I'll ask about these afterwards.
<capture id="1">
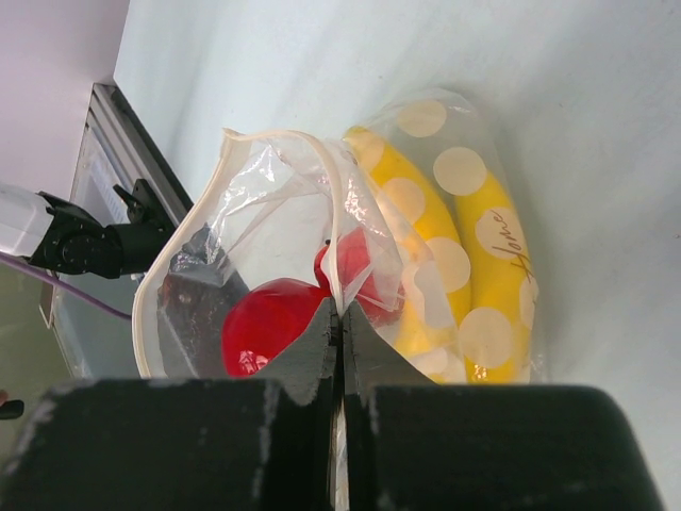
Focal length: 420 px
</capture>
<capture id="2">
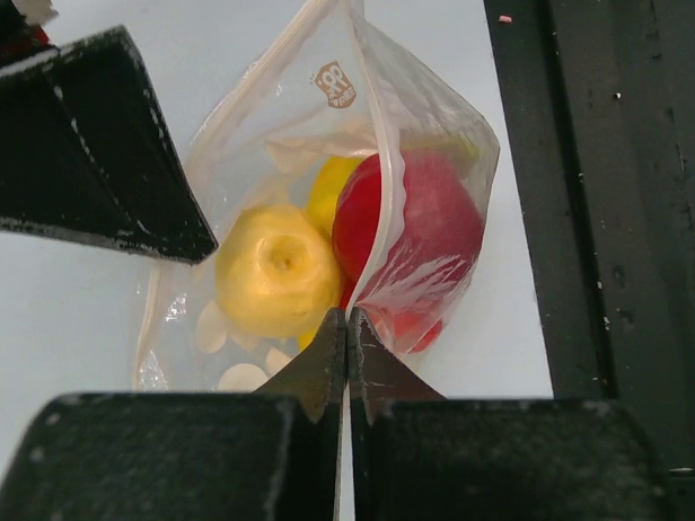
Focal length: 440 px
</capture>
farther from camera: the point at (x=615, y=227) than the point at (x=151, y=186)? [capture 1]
No.
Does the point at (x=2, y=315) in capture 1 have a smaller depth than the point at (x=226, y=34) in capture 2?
No.
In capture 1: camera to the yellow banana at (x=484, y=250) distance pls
9 in.
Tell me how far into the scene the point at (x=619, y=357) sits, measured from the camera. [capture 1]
9 in.
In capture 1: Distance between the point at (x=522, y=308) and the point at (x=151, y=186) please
20 in.
